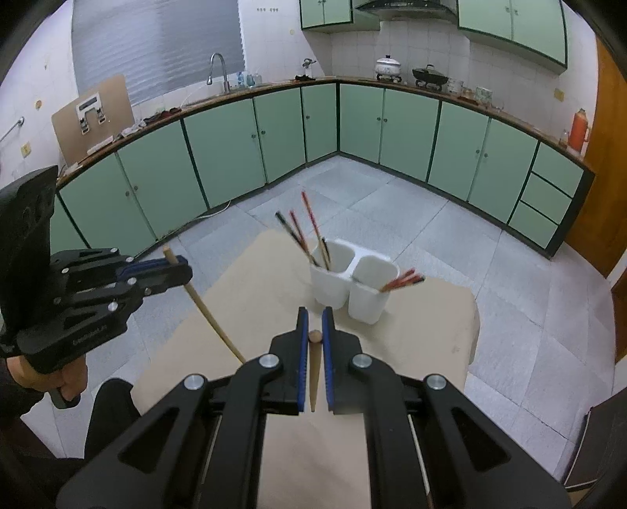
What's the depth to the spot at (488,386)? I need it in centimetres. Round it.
About 72 centimetres
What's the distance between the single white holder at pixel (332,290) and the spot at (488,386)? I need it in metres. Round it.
About 0.91 metres
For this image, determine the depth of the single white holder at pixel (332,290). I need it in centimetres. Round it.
About 43 centimetres
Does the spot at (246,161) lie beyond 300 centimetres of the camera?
No
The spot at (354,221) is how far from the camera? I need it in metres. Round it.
About 1.50 metres
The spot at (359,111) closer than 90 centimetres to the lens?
No
